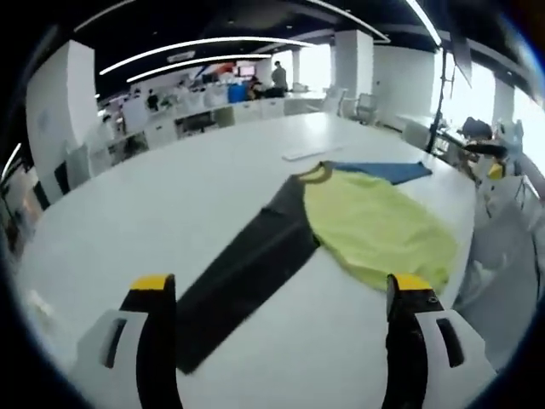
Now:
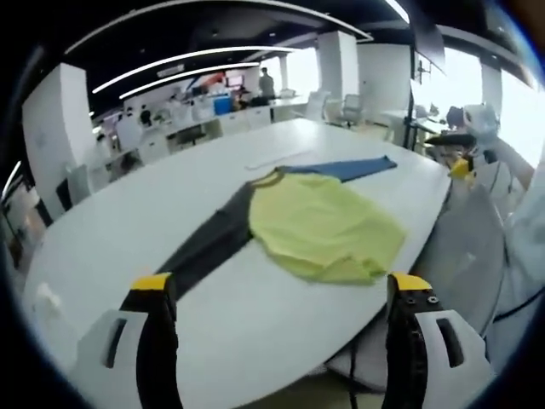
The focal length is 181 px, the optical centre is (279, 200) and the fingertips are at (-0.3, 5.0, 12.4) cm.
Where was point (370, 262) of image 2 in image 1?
[442, 271]
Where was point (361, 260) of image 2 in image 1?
[434, 269]
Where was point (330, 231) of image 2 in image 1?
[398, 238]
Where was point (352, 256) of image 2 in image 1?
[424, 265]
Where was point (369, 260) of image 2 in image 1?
[440, 270]
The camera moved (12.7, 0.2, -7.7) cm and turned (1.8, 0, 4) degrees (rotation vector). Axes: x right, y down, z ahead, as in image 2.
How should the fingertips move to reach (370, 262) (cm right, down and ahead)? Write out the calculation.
Match in image 1: (442, 271)
Lens distortion: too large to triangulate
Depth by eye: about 28.0 cm
Right of the camera: about 16.2 cm
Down from the camera: about 11.0 cm
Offset = (right, down, depth) - fingertips = (16.2, 11.0, 28.0) - (-0.3, 5.0, 12.4) = (16.5, 6.0, 15.6) cm
Is that point where the fingertips would close? no
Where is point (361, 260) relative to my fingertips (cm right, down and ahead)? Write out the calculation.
Match in image 1: (434, 269)
Lens distortion: too large to triangulate
Depth by eye: about 28.4 cm
Right of the camera: about 14.4 cm
Down from the camera: about 10.6 cm
Offset = (right, down, depth) - fingertips = (14.4, 10.6, 28.4) - (-0.3, 5.0, 12.4) = (14.7, 5.6, 16.0) cm
Is that point where the fingertips would close? no
